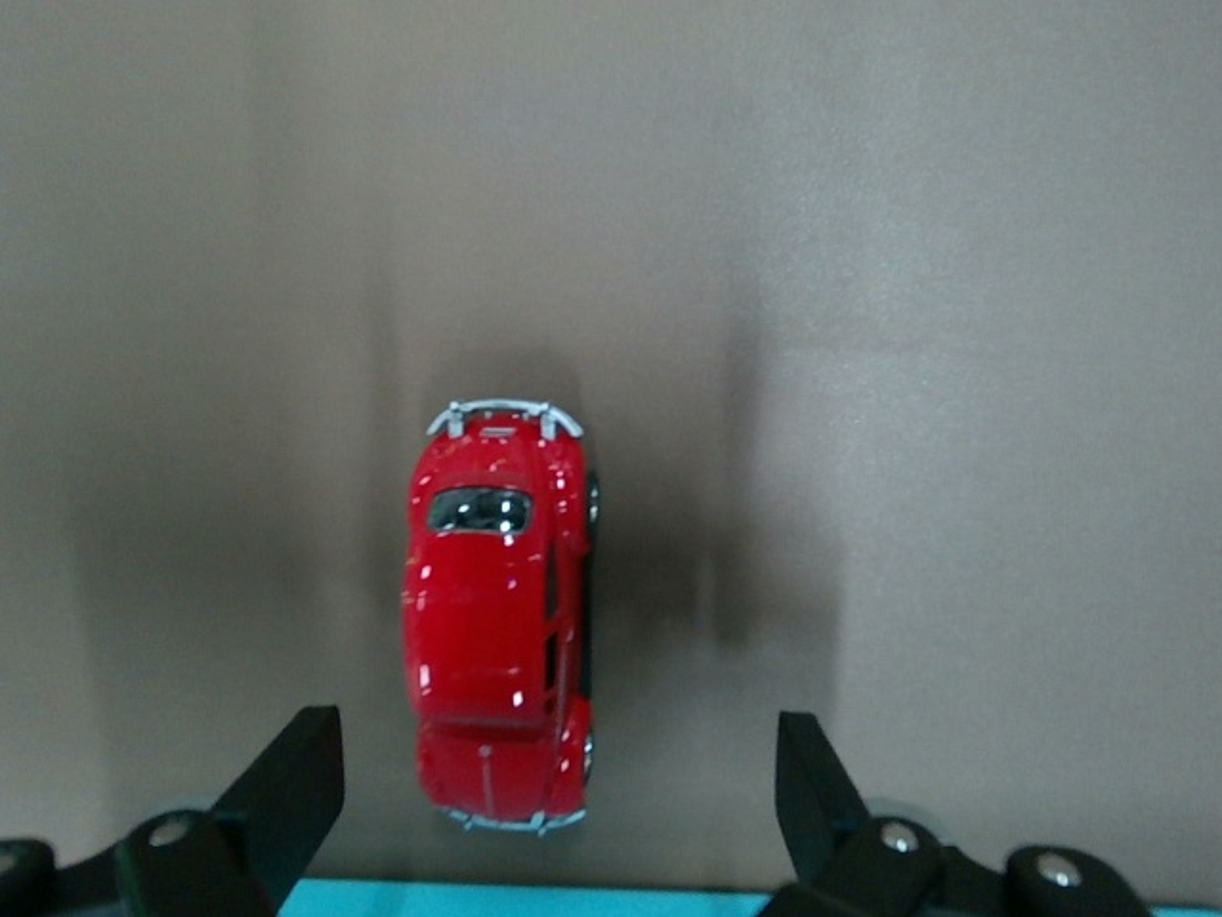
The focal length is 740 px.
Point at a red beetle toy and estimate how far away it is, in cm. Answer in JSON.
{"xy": [503, 501], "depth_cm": 16.4}
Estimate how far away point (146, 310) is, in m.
0.199
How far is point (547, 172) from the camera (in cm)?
18.3
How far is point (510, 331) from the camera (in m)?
0.189
